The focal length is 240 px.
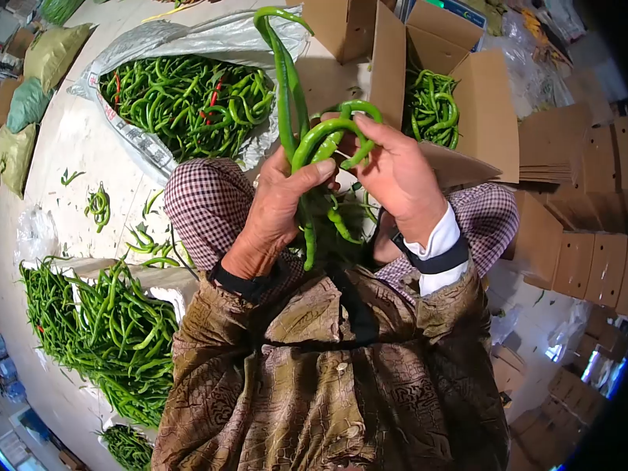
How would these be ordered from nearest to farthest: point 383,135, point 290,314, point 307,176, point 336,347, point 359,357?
point 383,135 → point 307,176 → point 359,357 → point 336,347 → point 290,314

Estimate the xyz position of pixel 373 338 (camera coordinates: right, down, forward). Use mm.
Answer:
(90, 150, 326)

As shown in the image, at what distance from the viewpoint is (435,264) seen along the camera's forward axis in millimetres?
245

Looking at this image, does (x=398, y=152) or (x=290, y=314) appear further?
(x=290, y=314)

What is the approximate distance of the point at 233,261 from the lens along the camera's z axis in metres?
0.270

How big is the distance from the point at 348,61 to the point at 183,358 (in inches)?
35.28

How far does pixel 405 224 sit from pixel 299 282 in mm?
247

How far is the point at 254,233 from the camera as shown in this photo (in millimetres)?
258

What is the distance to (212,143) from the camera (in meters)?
0.610

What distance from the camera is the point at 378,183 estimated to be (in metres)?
0.257

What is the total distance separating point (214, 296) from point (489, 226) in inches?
16.58

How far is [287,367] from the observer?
262mm

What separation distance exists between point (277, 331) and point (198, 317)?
12.6 centimetres

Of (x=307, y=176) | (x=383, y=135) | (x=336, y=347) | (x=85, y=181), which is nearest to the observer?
(x=383, y=135)

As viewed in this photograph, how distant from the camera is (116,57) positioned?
40.0cm

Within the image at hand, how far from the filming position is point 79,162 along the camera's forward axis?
2.289 feet

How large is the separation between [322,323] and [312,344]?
3.8 cm

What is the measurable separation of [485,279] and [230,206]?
800mm

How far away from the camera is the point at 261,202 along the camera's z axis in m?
0.248

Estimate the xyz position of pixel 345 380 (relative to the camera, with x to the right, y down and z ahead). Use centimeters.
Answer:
(3.8, 15.4, 22.2)

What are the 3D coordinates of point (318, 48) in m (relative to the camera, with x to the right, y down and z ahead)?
(0.040, -0.684, 0.696)

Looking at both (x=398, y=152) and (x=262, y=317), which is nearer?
(x=398, y=152)

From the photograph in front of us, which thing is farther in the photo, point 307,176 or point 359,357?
point 359,357
